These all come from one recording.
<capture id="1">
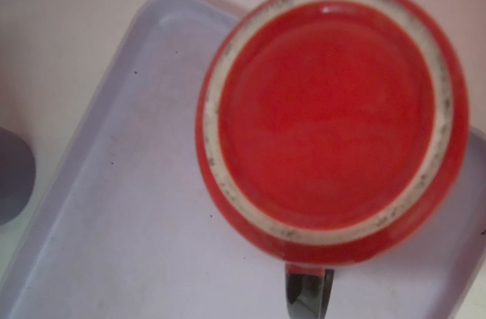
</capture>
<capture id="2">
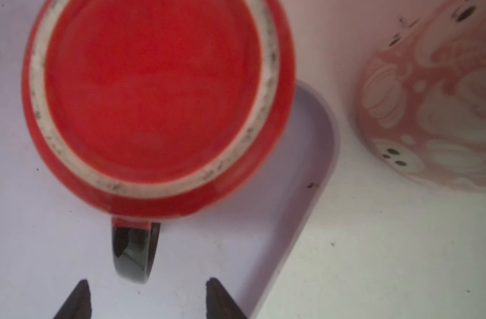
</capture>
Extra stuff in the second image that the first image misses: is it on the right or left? right
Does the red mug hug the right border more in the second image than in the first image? no
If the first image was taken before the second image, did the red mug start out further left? no
